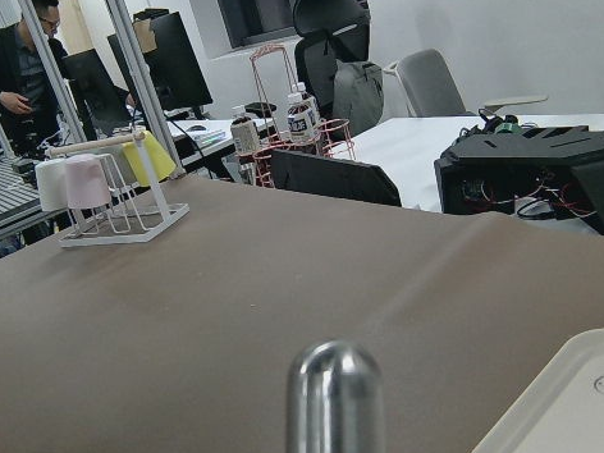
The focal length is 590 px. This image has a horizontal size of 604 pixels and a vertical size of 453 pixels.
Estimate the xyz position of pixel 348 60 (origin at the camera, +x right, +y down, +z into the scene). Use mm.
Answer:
(213, -756, 2686)

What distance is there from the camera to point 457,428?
43.6 centimetres

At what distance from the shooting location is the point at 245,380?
56.0 cm

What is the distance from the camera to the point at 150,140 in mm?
1045

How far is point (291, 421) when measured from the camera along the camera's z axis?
0.13 m

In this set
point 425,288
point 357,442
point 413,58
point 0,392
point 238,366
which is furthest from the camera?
point 413,58

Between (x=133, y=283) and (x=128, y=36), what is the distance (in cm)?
64.2

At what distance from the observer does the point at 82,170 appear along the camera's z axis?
39.36 inches

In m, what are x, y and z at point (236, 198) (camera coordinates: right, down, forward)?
(-0.122, -0.051, 1.087)

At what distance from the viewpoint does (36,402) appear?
24.64 inches

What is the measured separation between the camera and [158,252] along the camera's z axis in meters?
0.95

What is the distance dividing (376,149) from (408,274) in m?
0.88

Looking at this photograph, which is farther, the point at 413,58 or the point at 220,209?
the point at 413,58

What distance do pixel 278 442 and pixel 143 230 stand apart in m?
0.67

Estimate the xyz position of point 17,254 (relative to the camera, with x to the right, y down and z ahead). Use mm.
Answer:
(-566, 55, 1162)

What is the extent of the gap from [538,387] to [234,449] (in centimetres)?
23.6

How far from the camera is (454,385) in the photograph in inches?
18.75

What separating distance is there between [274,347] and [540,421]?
0.27m

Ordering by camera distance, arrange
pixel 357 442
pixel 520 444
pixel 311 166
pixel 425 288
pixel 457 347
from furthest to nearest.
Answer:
pixel 311 166
pixel 425 288
pixel 457 347
pixel 520 444
pixel 357 442

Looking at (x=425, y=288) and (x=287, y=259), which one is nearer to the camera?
(x=425, y=288)

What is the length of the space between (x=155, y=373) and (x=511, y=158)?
553 mm

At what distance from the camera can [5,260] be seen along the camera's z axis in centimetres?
114.7

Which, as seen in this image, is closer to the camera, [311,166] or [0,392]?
[0,392]
